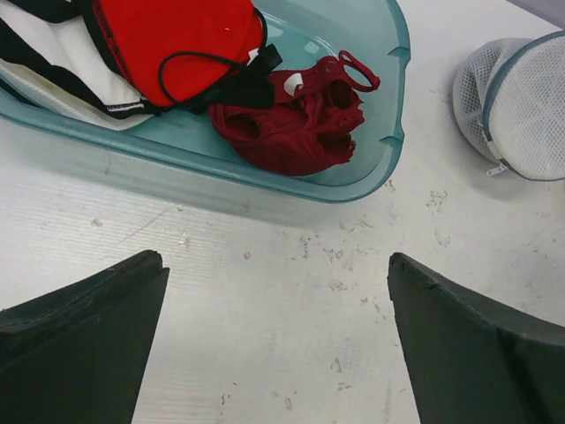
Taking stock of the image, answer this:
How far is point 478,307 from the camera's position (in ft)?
0.290

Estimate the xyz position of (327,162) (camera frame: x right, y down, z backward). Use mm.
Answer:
(38, -41, -324)

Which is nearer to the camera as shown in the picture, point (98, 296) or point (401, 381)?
point (98, 296)

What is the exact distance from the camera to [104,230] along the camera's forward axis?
0.334 metres

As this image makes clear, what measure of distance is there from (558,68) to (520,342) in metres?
0.465

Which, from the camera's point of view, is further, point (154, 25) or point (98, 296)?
point (154, 25)

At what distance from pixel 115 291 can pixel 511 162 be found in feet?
1.437

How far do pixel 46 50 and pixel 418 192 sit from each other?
389mm

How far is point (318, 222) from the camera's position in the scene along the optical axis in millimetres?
403

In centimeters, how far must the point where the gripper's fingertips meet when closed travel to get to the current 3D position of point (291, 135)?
17.4

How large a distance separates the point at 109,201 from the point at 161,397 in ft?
0.575

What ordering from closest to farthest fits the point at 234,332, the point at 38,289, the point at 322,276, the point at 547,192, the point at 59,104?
the point at 59,104 → the point at 38,289 → the point at 234,332 → the point at 322,276 → the point at 547,192

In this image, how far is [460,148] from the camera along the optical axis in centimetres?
49.1

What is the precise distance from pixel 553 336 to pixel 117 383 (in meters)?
0.109

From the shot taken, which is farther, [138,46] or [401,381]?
[401,381]

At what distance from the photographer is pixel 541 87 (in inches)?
16.30

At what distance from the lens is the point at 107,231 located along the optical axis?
1.097 ft

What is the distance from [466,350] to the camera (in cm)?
8.2

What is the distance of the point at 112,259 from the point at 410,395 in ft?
1.084

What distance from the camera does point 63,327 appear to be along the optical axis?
0.084 metres

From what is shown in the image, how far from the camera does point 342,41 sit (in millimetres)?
423

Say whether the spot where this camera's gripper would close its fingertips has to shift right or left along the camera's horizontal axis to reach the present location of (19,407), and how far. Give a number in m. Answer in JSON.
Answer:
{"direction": "left", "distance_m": 0.046}

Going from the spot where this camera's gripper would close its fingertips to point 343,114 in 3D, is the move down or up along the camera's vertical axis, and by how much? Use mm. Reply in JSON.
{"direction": "up", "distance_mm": 104}

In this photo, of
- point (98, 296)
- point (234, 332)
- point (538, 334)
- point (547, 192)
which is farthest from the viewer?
point (547, 192)

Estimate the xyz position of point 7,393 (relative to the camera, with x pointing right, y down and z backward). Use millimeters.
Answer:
(-49, 32, -68)

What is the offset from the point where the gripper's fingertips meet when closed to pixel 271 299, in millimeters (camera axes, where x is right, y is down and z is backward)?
(-7, 67, -222)

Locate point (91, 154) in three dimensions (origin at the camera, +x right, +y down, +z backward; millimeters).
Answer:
(-171, -52, -342)
